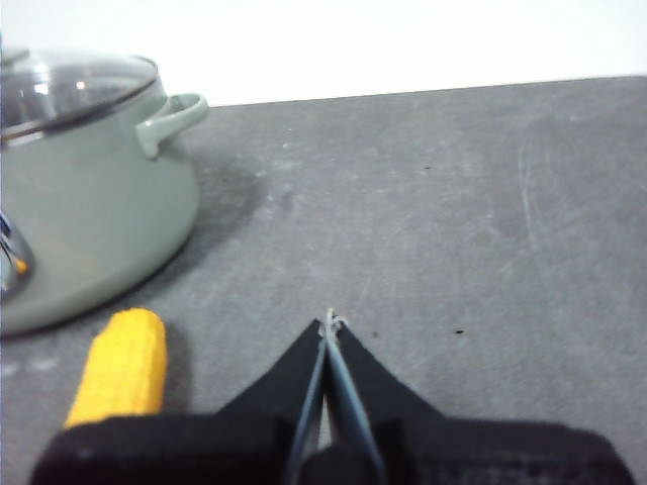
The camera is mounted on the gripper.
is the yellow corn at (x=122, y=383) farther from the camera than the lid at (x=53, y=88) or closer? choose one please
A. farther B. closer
B. closer

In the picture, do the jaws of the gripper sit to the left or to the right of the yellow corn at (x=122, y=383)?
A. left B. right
B. right

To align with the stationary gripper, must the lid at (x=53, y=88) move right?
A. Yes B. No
A. Yes

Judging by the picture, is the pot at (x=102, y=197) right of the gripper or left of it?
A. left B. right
A. left

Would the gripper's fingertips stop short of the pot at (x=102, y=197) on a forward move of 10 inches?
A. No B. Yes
A. No

